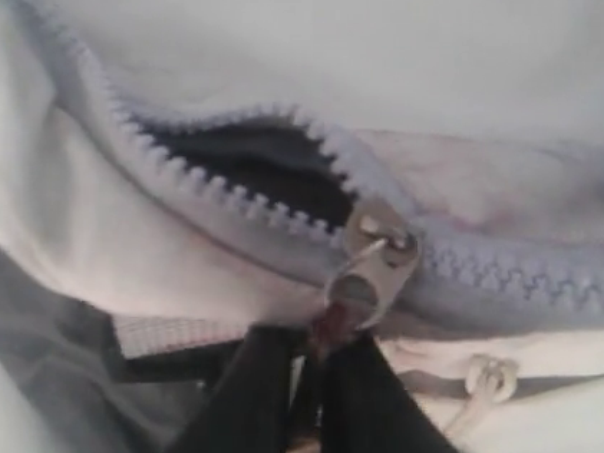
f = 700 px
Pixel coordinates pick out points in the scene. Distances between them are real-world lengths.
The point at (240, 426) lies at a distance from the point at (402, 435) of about 2 cm.
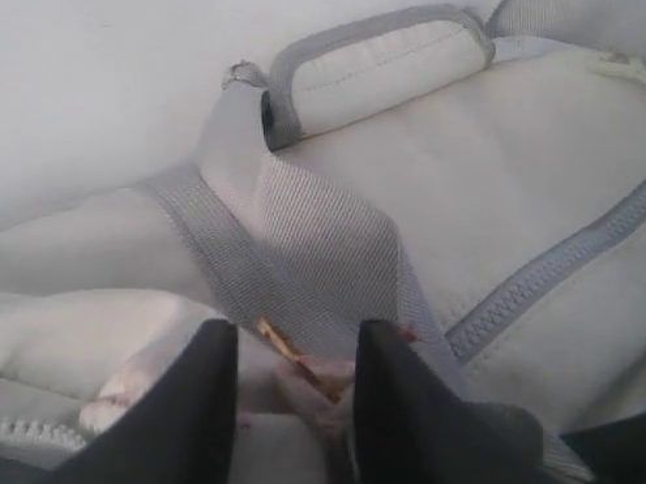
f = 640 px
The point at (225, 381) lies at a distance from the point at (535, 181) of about 18 cm.
